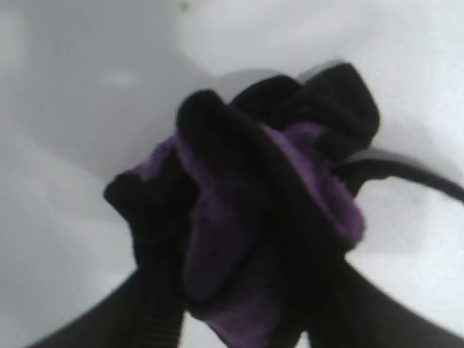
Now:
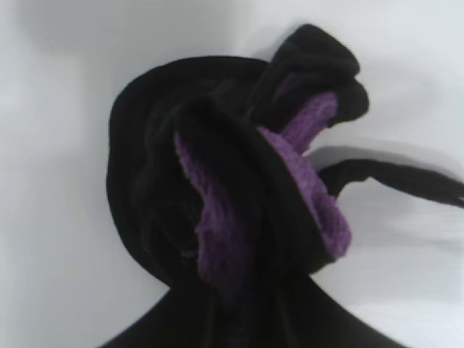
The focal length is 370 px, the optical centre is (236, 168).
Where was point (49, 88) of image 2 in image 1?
out of view
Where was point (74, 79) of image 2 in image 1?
out of view
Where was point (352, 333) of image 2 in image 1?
on the gripper
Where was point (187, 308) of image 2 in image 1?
on the gripper
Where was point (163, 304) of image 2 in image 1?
on the gripper
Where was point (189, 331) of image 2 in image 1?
on the gripper
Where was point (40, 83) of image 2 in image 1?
out of view
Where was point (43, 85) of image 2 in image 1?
out of view
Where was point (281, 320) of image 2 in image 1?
on the gripper
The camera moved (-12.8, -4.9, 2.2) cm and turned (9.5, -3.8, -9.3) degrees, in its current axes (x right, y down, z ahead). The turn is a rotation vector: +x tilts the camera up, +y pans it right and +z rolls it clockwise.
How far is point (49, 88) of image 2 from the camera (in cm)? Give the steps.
In image 1: out of view, so can't triangulate
Depth by eye ≈ 15.6 cm
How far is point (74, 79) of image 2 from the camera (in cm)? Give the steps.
In image 1: out of view, so can't triangulate
Depth by eye ≈ 15.3 cm
